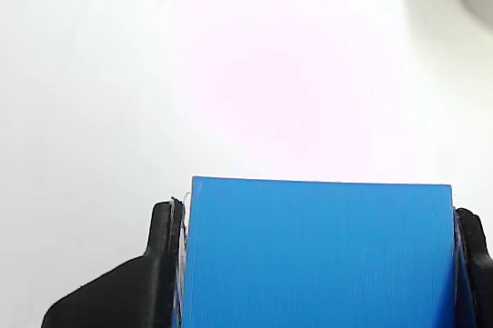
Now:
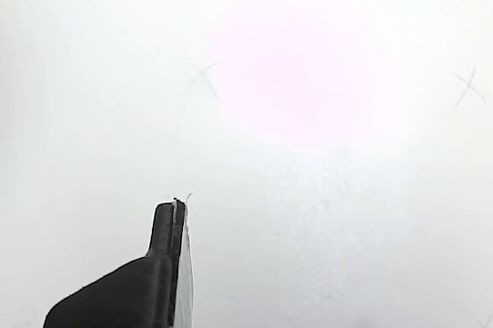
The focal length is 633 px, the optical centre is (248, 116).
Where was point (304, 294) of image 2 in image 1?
out of view
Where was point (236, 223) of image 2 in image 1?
out of view
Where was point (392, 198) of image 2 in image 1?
out of view
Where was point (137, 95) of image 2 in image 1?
out of view
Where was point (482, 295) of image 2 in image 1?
out of view
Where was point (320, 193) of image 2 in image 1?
out of view
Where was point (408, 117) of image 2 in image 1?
out of view
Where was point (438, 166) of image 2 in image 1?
out of view
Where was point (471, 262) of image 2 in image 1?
out of view
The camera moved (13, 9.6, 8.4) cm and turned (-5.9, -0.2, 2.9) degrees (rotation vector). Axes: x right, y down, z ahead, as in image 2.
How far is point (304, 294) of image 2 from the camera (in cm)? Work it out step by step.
In image 1: out of view, so can't triangulate
Estimated depth ≈ 20.7 cm
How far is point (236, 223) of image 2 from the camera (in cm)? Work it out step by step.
In image 1: out of view, so can't triangulate
Estimated depth ≈ 21.4 cm
